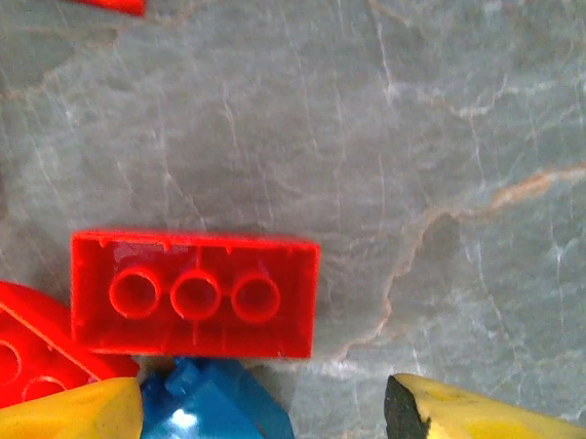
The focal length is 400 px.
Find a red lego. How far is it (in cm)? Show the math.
Pixel: (153, 292)
Edges: (72, 290), (314, 299)
Size in pixels = √((314 - 72)² + (299 - 290)²) = 242 px
True size ≈ 6.2 cm
Depth = focal length × true size / size in pixels = 400 × 6.2 / 242 = 10.2 cm
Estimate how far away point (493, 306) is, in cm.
13.6
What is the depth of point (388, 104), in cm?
12.4
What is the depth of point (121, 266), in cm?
11.0
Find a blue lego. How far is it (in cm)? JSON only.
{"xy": [218, 435], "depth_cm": 10.2}
